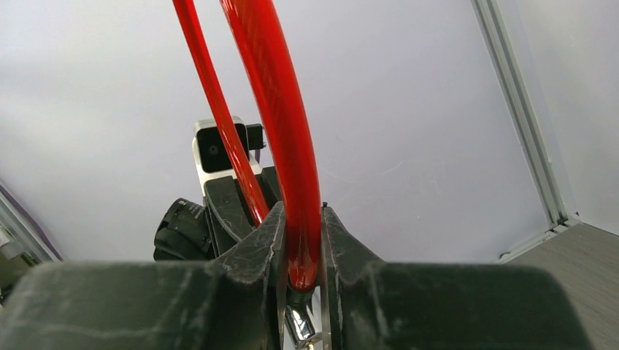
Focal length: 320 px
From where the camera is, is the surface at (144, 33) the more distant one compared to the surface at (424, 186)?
no
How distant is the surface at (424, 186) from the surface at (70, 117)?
748 millimetres
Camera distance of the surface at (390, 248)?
745 millimetres
